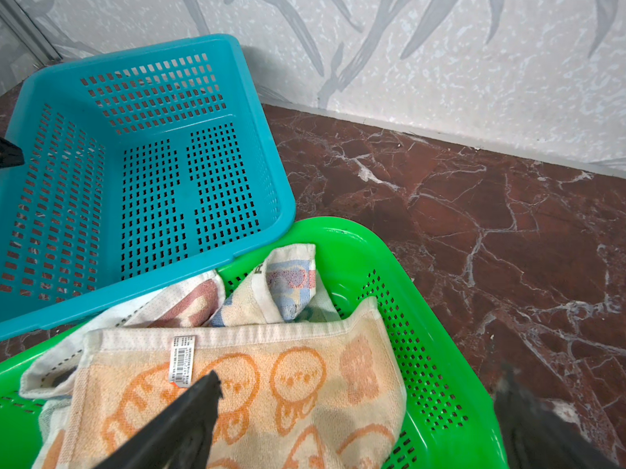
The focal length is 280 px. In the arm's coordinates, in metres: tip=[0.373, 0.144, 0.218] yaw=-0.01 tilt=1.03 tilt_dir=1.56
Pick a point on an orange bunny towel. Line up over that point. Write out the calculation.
Orange bunny towel: at (312, 405)
Spot straight below the gripper: (350, 406)
Error right in the picture ≈ -0.030 m
Error up in the picture ≈ 0.001 m
Picture right, in the arm's axes = (cos(yaw), sin(yaw)) = (cos(-0.01), sin(-0.01)) = (1.000, -0.010)
Picture up, in the arm's axes = (-sin(yaw), cos(yaw)) = (0.010, 1.000)
Move = error right × picture right + error up × picture up = -0.030 × (1.000, -0.010) + 0.001 × (0.010, 1.000) = (-0.030, 0.001) m
Goal = tip + move = (0.373, 0.144) + (-0.030, 0.001) = (0.343, 0.145) m
Distance to move = √((-0.030)² + 0.001²) = 0.030 m
Lined up to begin with (within 0.02 m)? 0.030 ≥ 0.02, so no
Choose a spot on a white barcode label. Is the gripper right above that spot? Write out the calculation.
White barcode label: at (181, 357)
Spot straight below the gripper: (350, 406)
Error right in the picture ≈ -0.128 m
Error up in the picture ≈ 0.030 m
Picture right, in the arm's axes = (cos(yaw), sin(yaw)) = (cos(-0.01), sin(-0.01)) = (1.000, -0.010)
Picture up, in the arm's axes = (-sin(yaw), cos(yaw)) = (0.010, 1.000)
Move = error right × picture right + error up × picture up = -0.128 × (1.000, -0.010) + 0.030 × (0.010, 1.000) = (-0.128, 0.031) m
Goal = tip + move = (0.373, 0.144) + (-0.128, 0.031) = (0.245, 0.175) m
Distance to move = √((-0.128)² + 0.031²) = 0.132 m
Lined up (within 0.02 m)? 0.132 ≥ 0.02, so no
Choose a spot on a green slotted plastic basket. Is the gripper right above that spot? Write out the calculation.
Green slotted plastic basket: at (449, 439)
Spot straight below the gripper: (350, 406)
Error right in the picture ≈ 0.077 m
Error up in the picture ≈ -0.022 m
Picture right, in the arm's axes = (cos(yaw), sin(yaw)) = (cos(-0.01), sin(-0.01)) = (1.000, -0.010)
Picture up, in the arm's axes = (-sin(yaw), cos(yaw)) = (0.010, 1.000)
Move = error right × picture right + error up × picture up = 0.077 × (1.000, -0.010) + (-0.022) × (0.010, 1.000) = (0.077, -0.023) m
Goal = tip + move = (0.373, 0.144) + (0.077, -0.023) = (0.450, 0.121) m
Distance to move = √(0.077² + (-0.023)²) = 0.080 m
Lined up (within 0.02 m)? 0.080 ≥ 0.02, so no
